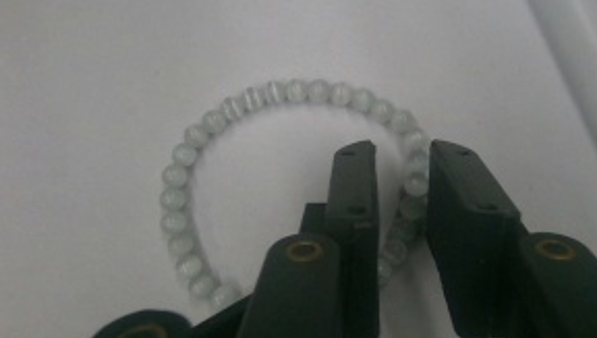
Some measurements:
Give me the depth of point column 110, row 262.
around 11.9 cm
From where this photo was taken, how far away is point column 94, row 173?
around 12.4 cm
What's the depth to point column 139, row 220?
around 12.0 cm
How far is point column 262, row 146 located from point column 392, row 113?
around 3.5 cm
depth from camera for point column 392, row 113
around 11.5 cm
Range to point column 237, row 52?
around 12.5 cm
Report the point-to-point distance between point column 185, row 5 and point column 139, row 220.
around 6.1 cm
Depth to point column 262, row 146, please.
around 11.9 cm
